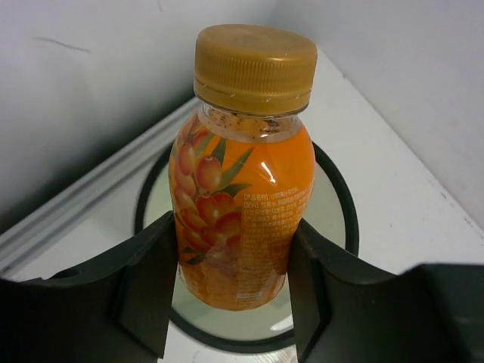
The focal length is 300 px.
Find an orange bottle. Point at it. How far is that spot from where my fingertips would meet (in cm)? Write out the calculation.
Where the fingertips would meet: at (232, 218), depth ≈ 14.9 cm
Orange bottle: at (243, 156), depth ≈ 9.7 cm
Ahead = object depth - fingertip depth = 9.7 - 14.9 = -5.2 cm
Right of the fingertips ≈ 0.6 cm
Down from the fingertips ≈ -2.6 cm
Total distance = sqrt(ahead^2 + right^2 + down^2) = sqrt((-5.2)^2 + 0.6^2 + (-2.6)^2) = 5.8 cm
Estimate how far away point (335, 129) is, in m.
0.596
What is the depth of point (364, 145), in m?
0.605
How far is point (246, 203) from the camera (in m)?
0.102
